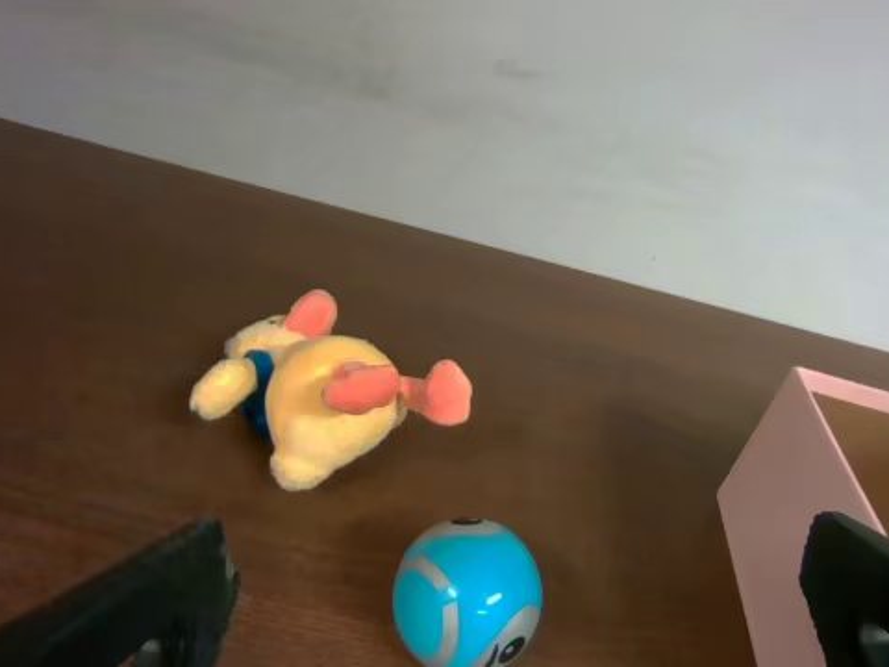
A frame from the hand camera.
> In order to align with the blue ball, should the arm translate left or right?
left
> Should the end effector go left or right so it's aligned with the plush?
left
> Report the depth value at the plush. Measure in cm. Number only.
27.7
